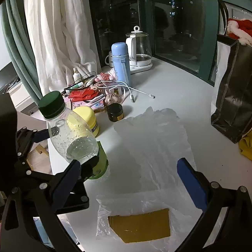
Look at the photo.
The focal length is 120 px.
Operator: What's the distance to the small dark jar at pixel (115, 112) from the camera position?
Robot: Somewhere near 36.3 centimeters.
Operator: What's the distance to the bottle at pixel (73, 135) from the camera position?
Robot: Somewhere near 13.7 centimeters.
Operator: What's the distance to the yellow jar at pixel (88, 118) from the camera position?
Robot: Somewhere near 29.8 centimeters.
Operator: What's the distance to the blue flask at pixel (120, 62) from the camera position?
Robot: Somewhere near 39.2 centimeters.
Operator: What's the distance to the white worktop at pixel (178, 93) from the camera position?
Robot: Somewhere near 46.3 centimeters.
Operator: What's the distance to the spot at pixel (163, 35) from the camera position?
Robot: Somewhere near 60.7 centimeters.
